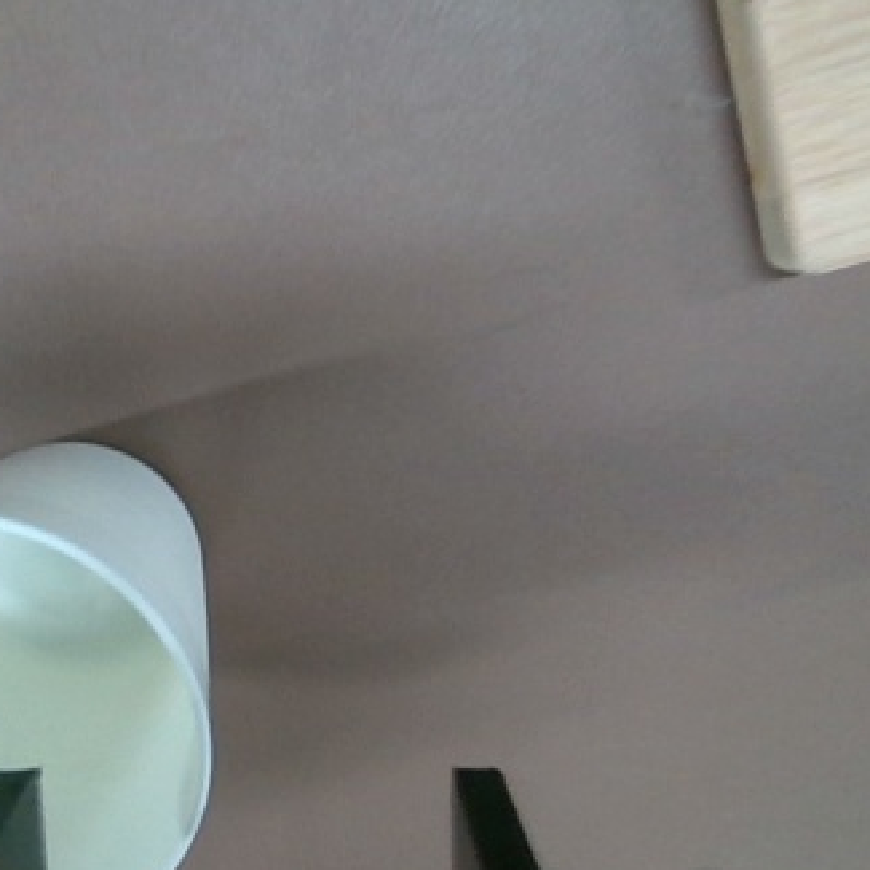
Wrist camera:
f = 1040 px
Operator: To bring the white cup at (14, 622) to the middle of the view, should the image content be dragged left or right?
Options: left | right
Robot: right
Operator: If the white cup at (14, 622) were pushed directly toward the centre of the photo, which way would it move in the image, right or left?
Options: left | right
Robot: right
